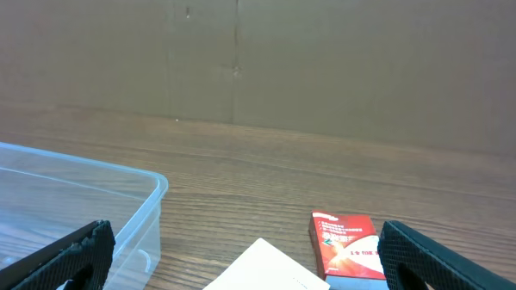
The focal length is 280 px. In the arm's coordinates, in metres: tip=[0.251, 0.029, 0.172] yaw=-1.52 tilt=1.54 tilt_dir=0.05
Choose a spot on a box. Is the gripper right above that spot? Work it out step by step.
Box: at (42, 191)
Spot straight below the gripper: below the picture
Offset right in the picture ≈ -0.235 m
Offset up in the picture ≈ 0.200 m
Picture right, in the arm's axes = (cos(yaw), sin(yaw)) = (cos(-1.52), sin(-1.52)) = (0.051, -0.999)
Picture up, in the arm's axes = (-sin(yaw), cos(yaw)) = (0.999, 0.051)
Move = offset right · picture right + offset up · picture up = -0.235 · (0.051, -0.999) + 0.200 · (0.999, 0.051) = (0.188, 0.245) m
Target = tip + move = (0.251, 0.029) + (0.188, 0.245) = (0.439, 0.274) m
Distance to move = √(0.188² + 0.245²) = 0.309 m
Lined up (within 0.02 m)? 0.309 ≥ 0.02, so no
